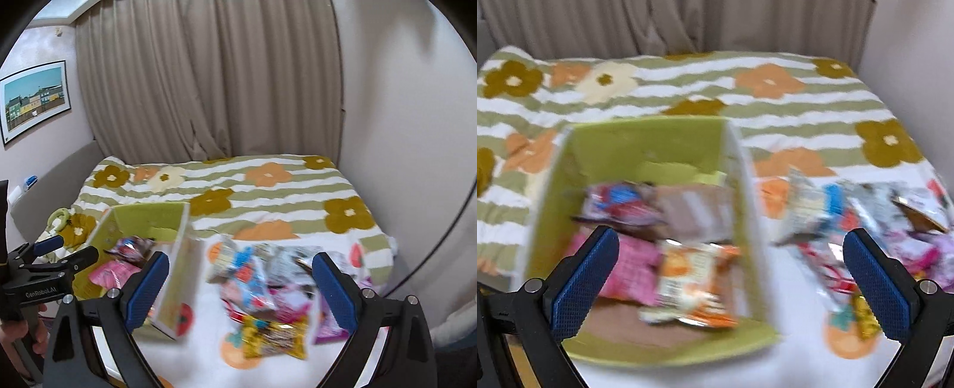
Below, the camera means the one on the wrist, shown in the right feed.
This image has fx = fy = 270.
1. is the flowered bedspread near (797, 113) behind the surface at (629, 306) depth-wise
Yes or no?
yes
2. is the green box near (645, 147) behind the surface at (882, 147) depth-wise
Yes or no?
no
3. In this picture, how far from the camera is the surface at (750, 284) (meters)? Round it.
Looks like 0.32 meters.
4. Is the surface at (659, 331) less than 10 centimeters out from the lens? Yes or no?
no
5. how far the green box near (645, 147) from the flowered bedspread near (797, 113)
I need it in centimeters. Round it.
That's roughly 69 centimeters.
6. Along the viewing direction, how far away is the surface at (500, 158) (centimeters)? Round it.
71 centimeters or so.
